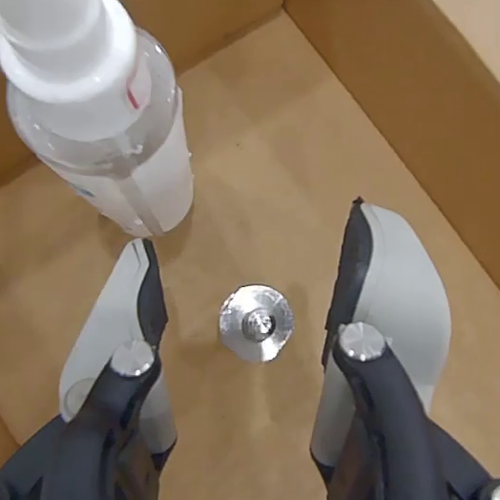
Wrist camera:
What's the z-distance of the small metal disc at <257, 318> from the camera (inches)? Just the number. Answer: 7.7
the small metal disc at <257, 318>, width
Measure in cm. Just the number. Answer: 3.2
